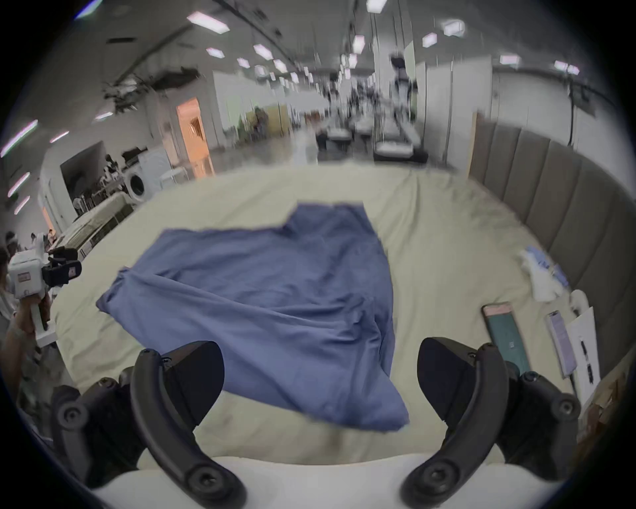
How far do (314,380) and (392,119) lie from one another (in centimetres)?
266.1

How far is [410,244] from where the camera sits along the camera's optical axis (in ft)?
1.24

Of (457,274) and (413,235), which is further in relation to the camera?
(413,235)

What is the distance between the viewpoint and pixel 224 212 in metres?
0.56

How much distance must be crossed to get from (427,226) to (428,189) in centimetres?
31.5

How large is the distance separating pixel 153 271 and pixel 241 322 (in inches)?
12.73

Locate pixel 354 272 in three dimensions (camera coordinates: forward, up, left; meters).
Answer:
(0.329, -0.032, -0.065)

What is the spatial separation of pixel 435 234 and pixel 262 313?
1.367ft

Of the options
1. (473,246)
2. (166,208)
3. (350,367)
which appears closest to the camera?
(350,367)

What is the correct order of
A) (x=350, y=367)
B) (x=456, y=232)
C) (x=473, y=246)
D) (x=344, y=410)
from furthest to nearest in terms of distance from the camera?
(x=456, y=232), (x=473, y=246), (x=350, y=367), (x=344, y=410)

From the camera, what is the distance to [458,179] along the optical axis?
0.77m

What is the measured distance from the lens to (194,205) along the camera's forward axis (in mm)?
665

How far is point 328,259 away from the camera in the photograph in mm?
361

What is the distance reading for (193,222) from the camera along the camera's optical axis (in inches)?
21.28

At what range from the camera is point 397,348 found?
0.22 m

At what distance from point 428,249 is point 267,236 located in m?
0.37

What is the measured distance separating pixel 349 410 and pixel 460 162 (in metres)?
3.15

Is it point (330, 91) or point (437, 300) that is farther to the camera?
point (330, 91)

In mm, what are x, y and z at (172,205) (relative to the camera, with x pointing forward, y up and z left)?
(728, 240, 719)

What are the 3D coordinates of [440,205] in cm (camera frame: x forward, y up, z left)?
(52.3, 16.2, -40.3)

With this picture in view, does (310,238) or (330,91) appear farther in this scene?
(330,91)

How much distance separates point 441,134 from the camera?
2325 millimetres

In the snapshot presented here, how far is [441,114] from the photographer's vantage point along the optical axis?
2.12 meters
